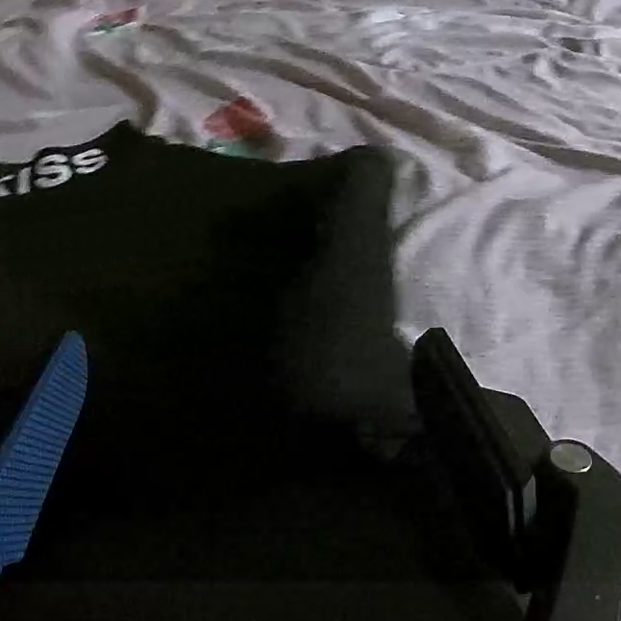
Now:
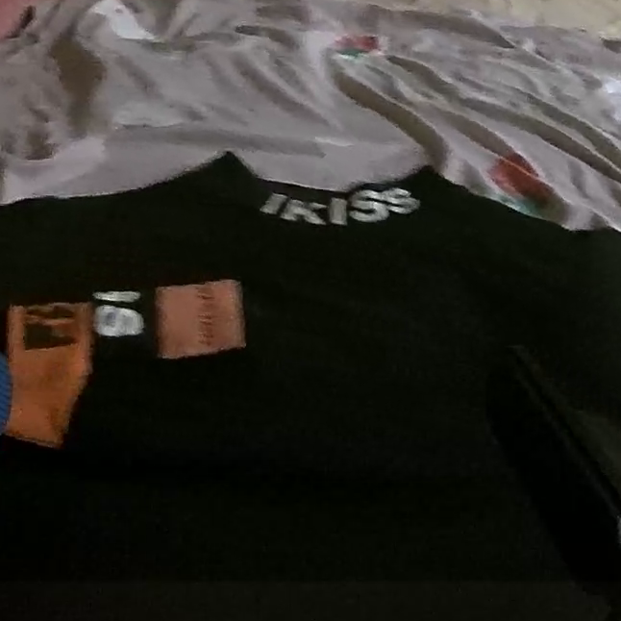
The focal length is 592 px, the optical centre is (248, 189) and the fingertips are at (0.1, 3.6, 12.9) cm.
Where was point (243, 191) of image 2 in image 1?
out of view
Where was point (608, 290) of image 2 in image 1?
[334, 223]
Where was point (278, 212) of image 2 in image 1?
out of view
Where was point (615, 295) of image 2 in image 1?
[341, 227]
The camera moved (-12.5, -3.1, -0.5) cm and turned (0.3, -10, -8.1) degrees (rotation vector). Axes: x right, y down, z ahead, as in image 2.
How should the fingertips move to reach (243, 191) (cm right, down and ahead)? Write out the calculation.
In image 1: out of view, so can't triangulate
Estimated depth ≈ 37.2 cm
Right of the camera = (x − centre x) × depth / focal length = (243 − 248) × 37.2 / 592 = -0.3 cm
Down from the camera = (y − centre y) × depth / focal length = (191 − 189) × 37.2 / 592 = 0.1 cm
Offset = (right, down, depth) − fingertips = (-0.3, 0.1, 37.2) − (0.1, 3.6, 12.9) = (-0.4, -3.5, 24.3) cm
Would closing now pinch that exact spot? no
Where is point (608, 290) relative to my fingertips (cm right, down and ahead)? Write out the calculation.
In image 1: (334, 223)
Lens distortion: too large to triangulate
Estimated depth ≈ 27.6 cm
Right of the camera ≈ 19.6 cm
Down from the camera ≈ 5.5 cm
Offset = (right, down, depth) − fingertips = (19.6, 5.5, 27.6) − (0.1, 3.6, 12.9) = (19.5, 1.9, 14.7) cm
Would closing now pinch that exact spot? no
